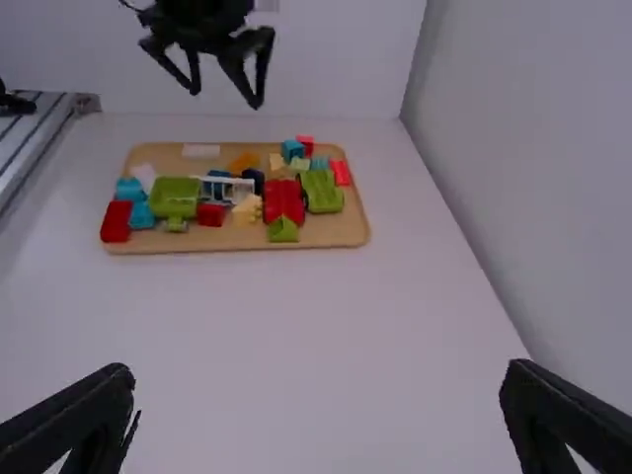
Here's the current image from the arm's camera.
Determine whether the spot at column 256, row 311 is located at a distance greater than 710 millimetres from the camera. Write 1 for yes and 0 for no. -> 0
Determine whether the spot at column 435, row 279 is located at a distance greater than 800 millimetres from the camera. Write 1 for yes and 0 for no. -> 0
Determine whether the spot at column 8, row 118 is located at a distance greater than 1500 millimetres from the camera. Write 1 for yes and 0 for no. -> 0
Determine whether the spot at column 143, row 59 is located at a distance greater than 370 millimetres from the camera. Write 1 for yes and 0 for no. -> 1
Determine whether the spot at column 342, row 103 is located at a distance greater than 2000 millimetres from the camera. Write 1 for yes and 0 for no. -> 0
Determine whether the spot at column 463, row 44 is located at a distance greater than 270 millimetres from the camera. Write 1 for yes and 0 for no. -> 1
